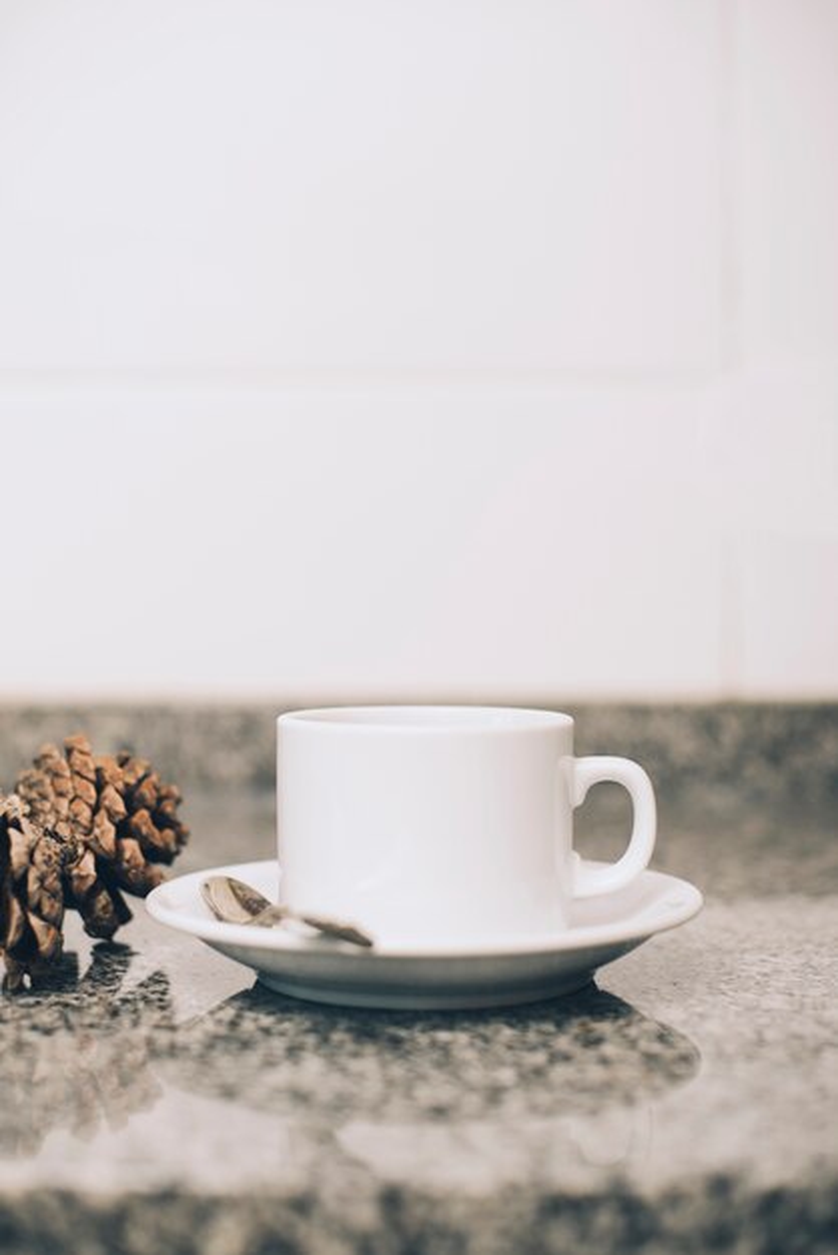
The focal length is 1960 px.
[INFO] closer one (the pine cone @ [105, 826], the white saucer @ [428, 961]): The white saucer.
[INFO] the white ceramic cup and saucer @ [442, 859] to the pine cone @ [105, 826] straight line: 12cm.
[INFO] farthest of the saucer rim @ [426, 951] and the cup rim @ [426, 718]: The cup rim.
[INFO] the white saucer @ [428, 961] end-to-end length: 13cm.
[INFO] the saucer rim @ [426, 951] len: 13cm.
